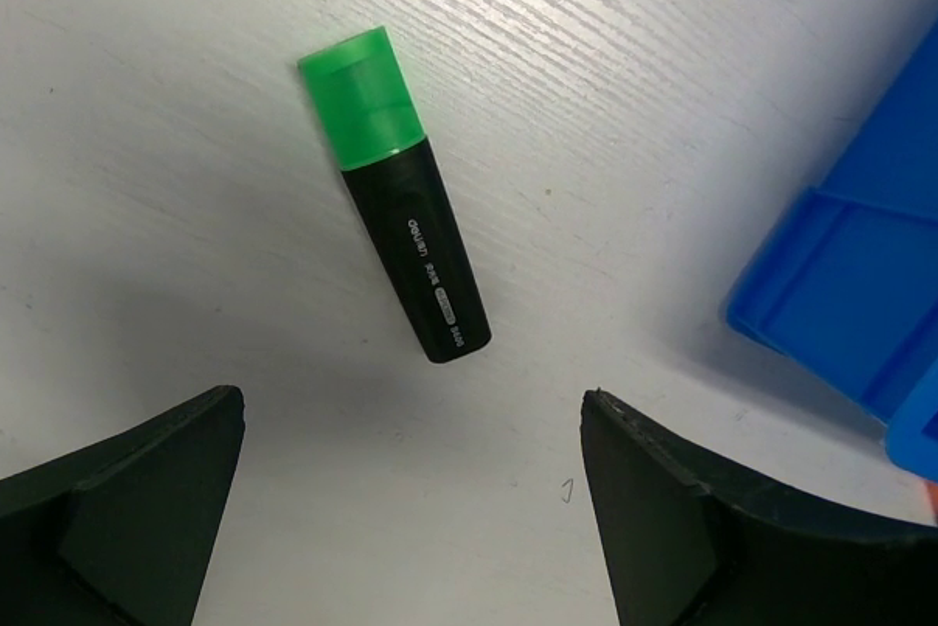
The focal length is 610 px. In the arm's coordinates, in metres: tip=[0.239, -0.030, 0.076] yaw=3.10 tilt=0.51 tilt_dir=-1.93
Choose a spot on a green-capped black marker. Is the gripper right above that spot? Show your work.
Green-capped black marker: pixel (354, 79)
Going straight down, the gripper lands at: (383, 306)
Offset right in the image: about -0.007 m
Offset up in the image: about 0.073 m
Image right, in the arm's axes = (cos(yaw), sin(yaw)) = (cos(3.10), sin(3.10)) = (-0.999, 0.042)
Image up, in the arm's axes = (-sin(yaw), cos(yaw)) = (-0.042, -0.999)
Move = offset right * image right + offset up * image up = -0.007 * (-0.999, 0.042) + 0.073 * (-0.042, -0.999) = (0.004, -0.073) m
New position = tip + move = (0.239, -0.030) + (0.004, -0.073) = (0.243, -0.103) m
Length of the move = sqrt(0.004^2 + (-0.073)^2) = 0.073 m
Lined up (within 0.02 m)? 0.073 >= 0.02, so no
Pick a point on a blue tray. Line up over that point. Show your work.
Blue tray: pixel (837, 292)
Going straight down, the gripper lands at: (383, 306)
Offset right in the image: about 0.137 m
Offset up in the image: about 0.013 m
Image right, in the arm's axes = (cos(yaw), sin(yaw)) = (cos(3.10), sin(3.10)) = (-0.999, 0.042)
Image up, in the arm's axes = (-sin(yaw), cos(yaw)) = (-0.042, -0.999)
Move = offset right * image right + offset up * image up = 0.137 * (-0.999, 0.042) + 0.013 * (-0.042, -0.999) = (-0.137, -0.007) m
New position = tip + move = (0.239, -0.030) + (-0.137, -0.007) = (0.102, -0.037) m
Length of the move = sqrt((-0.137)^2 + (-0.007)^2) = 0.137 m
Lined up before moving (within 0.02 m)? 0.137 >= 0.02, so no
